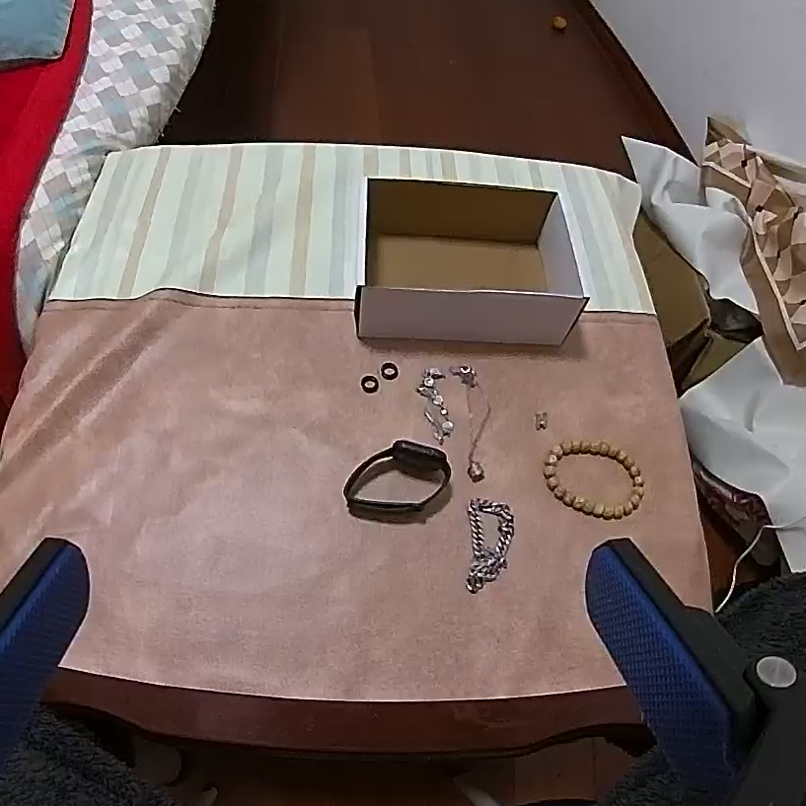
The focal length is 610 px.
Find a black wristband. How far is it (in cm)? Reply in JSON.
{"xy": [419, 460], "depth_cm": 42.5}
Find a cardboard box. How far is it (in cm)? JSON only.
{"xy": [458, 263], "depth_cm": 54.3}
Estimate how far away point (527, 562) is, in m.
0.408
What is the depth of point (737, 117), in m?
0.991
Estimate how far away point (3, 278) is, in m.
0.511
